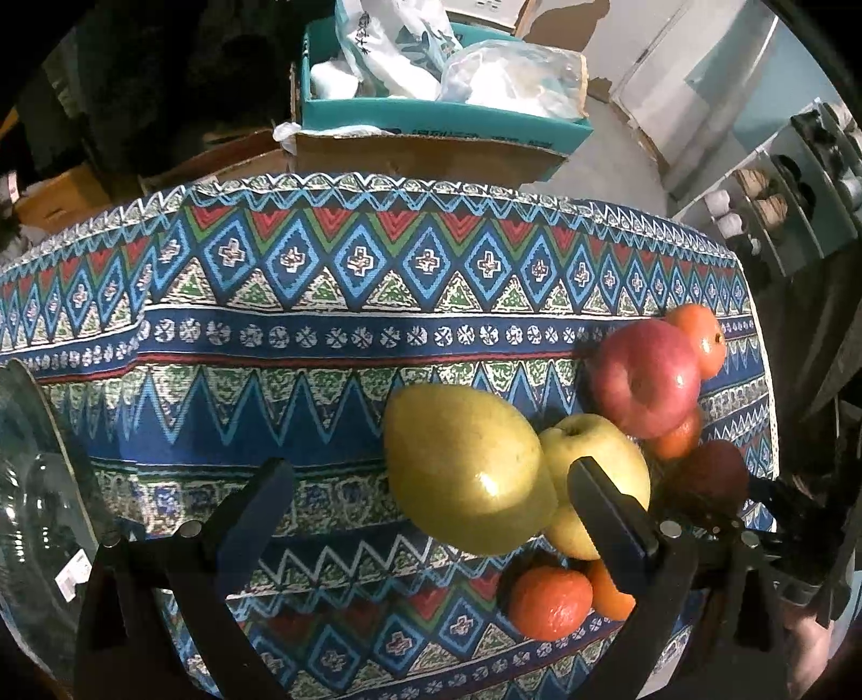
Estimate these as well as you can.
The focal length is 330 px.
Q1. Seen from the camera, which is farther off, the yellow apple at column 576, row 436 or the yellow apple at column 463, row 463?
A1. The yellow apple at column 576, row 436.

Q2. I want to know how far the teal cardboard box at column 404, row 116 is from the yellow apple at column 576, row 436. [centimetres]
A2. 31.5 centimetres.

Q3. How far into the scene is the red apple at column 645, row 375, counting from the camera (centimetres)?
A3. 14.9 centimetres.

